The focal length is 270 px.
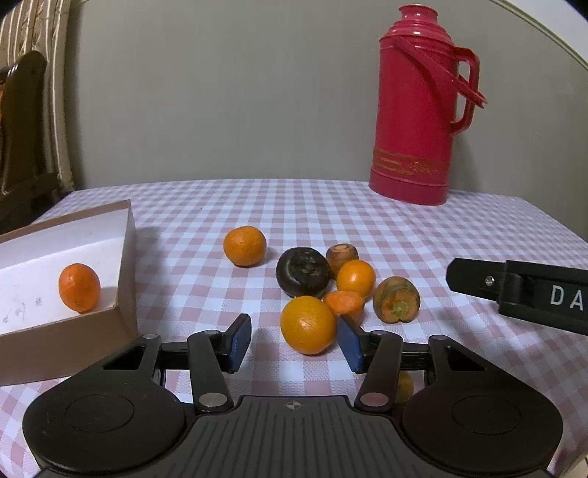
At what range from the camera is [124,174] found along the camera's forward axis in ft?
1.769

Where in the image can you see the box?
(125, 257)

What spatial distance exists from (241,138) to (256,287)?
1.287 ft

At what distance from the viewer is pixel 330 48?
0.419 metres

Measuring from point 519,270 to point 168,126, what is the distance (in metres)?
0.607

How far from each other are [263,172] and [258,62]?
0.232 meters

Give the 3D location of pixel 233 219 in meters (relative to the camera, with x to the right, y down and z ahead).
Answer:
(-0.078, -0.043, 0.347)

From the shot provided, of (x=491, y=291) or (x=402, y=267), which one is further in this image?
(x=402, y=267)

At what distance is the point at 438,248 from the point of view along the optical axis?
0.952ft

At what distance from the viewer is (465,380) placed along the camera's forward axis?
0.201 feet

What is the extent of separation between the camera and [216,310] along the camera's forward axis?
0.198 meters

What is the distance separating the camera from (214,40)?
0.407 meters

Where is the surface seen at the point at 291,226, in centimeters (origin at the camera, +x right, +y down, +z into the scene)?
(-0.3, -3.2, 33.0)

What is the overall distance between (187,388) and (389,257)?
221 millimetres

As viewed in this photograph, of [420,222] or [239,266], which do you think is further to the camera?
[420,222]

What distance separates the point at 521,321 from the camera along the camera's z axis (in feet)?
0.577

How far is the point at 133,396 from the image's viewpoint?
55mm
